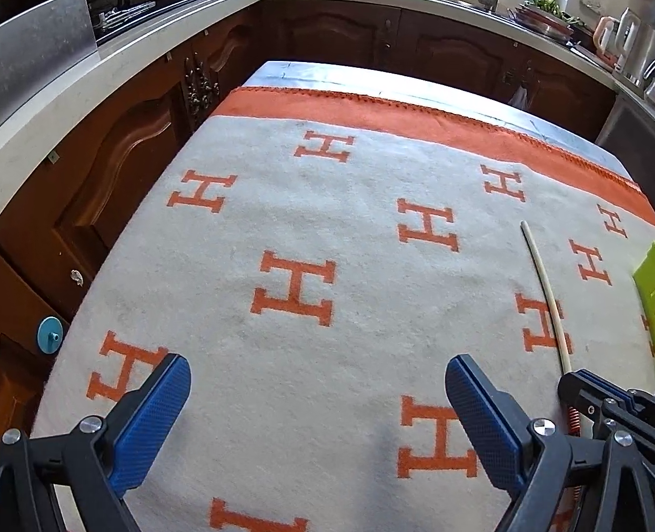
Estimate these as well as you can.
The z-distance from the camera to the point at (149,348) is 15.9 cm.
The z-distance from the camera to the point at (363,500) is 12.4 cm.
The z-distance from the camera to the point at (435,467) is 13.5 cm.
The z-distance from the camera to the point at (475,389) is 8.9 cm.
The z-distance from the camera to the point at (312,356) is 16.7 cm.
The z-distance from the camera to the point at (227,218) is 22.0 cm.
